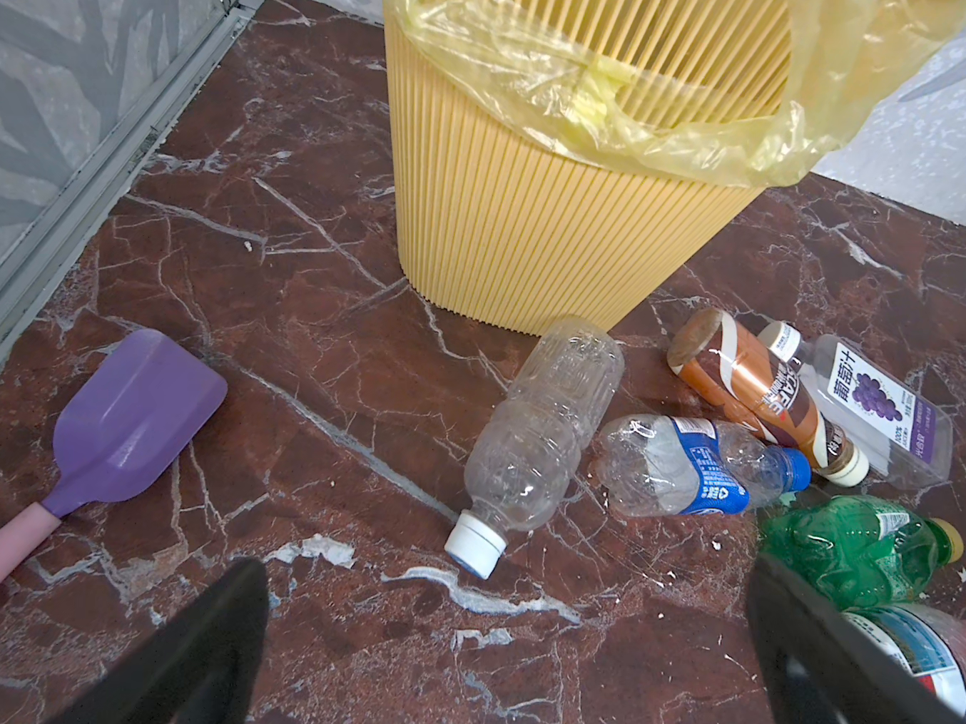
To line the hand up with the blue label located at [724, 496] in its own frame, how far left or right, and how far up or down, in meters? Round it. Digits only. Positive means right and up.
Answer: [0.15, -0.15]
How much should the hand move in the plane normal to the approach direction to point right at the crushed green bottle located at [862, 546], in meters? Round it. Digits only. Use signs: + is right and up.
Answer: [0.25, -0.19]
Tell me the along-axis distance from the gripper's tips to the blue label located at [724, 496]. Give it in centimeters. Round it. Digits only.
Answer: 17
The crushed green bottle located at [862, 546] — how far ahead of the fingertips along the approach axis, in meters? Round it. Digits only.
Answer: 0.16
